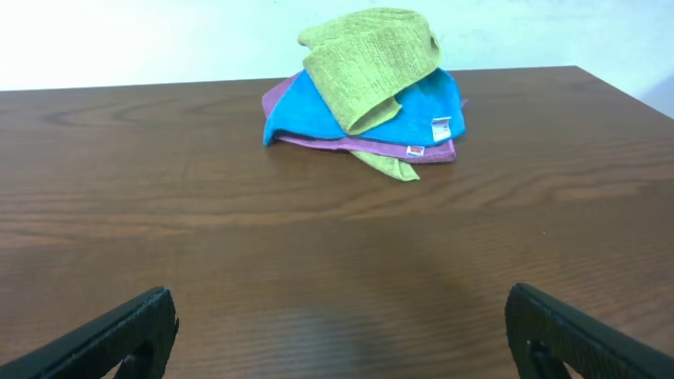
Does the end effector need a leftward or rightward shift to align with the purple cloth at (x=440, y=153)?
The purple cloth at (x=440, y=153)? right.
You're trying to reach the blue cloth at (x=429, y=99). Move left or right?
Right for the blue cloth at (x=429, y=99).
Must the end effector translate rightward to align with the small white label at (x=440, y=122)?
yes
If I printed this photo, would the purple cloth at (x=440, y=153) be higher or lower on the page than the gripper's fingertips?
The purple cloth at (x=440, y=153) is higher in the photo.
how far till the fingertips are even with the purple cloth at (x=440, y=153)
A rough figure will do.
Roughly 29 centimetres ahead of the tips.
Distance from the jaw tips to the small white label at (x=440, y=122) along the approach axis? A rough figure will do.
32 centimetres more.
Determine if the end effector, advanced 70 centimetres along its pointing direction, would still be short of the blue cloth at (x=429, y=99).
no
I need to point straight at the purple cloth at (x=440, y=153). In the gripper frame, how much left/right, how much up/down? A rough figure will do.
Move the gripper 12 centimetres right and 5 centimetres down.
